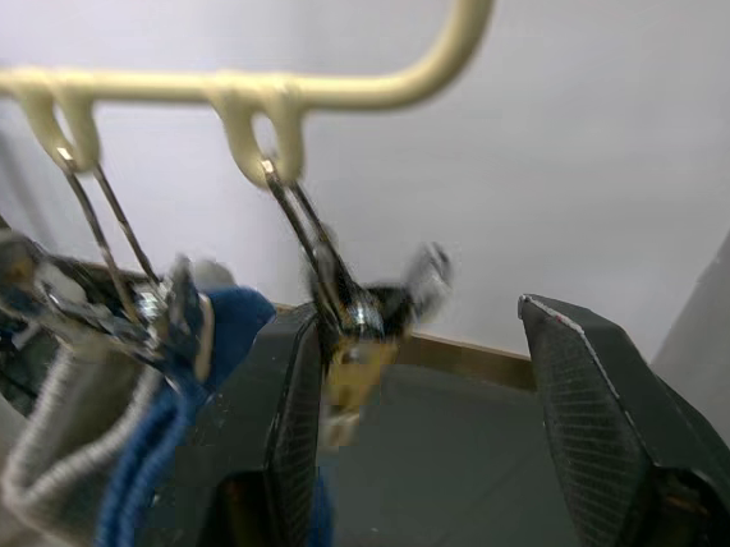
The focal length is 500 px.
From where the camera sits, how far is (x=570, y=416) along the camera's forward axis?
8.1cm

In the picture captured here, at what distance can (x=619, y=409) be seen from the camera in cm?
6.6

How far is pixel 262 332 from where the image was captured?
8.7cm

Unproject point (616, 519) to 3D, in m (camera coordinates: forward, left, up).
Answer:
(0.066, -0.034, -0.033)

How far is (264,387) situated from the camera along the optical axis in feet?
0.24

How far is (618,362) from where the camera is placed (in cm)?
7.3

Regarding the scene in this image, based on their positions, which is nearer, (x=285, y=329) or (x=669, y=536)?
(x=669, y=536)

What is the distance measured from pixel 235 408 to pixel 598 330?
57mm

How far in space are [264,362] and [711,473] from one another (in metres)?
0.06

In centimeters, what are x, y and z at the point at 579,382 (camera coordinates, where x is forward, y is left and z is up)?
(7.8, -3.4, -1.7)

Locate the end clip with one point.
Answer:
(361, 320)

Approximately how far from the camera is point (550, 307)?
9.6 centimetres

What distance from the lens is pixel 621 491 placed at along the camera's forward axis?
6.5cm

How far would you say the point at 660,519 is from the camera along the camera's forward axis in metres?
0.06

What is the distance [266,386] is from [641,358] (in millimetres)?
56
